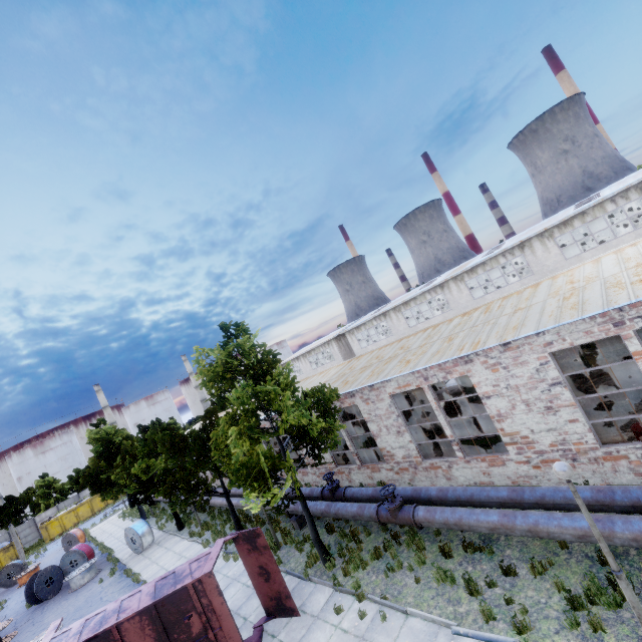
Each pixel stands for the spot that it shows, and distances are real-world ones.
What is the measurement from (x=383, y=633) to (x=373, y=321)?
1328 inches

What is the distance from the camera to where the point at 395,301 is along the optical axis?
42.3m

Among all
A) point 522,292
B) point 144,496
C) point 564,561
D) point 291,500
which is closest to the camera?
point 564,561

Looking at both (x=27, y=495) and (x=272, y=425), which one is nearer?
(x=272, y=425)

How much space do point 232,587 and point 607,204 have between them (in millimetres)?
33953

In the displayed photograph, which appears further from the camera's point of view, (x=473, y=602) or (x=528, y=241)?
(x=528, y=241)

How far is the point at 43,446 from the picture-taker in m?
74.9

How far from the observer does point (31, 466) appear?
73125mm

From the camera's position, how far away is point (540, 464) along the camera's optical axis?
10.7m

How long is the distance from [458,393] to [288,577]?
636 inches

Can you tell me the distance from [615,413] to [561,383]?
17.4 feet

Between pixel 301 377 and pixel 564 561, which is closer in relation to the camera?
pixel 564 561

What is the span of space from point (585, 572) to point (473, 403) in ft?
44.6

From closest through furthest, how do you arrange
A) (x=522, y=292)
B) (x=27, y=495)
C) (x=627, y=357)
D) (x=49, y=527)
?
(x=522, y=292) < (x=627, y=357) < (x=49, y=527) < (x=27, y=495)

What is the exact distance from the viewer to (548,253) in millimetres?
27219

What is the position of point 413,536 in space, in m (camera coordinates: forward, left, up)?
(11.34, -3.28, -7.60)

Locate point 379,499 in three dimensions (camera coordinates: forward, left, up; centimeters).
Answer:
(1282, -234, -711)

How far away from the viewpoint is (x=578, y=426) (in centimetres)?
970

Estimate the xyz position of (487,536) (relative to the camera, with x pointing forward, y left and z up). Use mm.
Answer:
(9906, -5123, -6640)

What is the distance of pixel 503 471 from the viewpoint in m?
11.6

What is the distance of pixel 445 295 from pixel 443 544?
2742 centimetres

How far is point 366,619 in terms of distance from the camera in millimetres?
9117

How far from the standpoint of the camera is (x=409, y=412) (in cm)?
2430
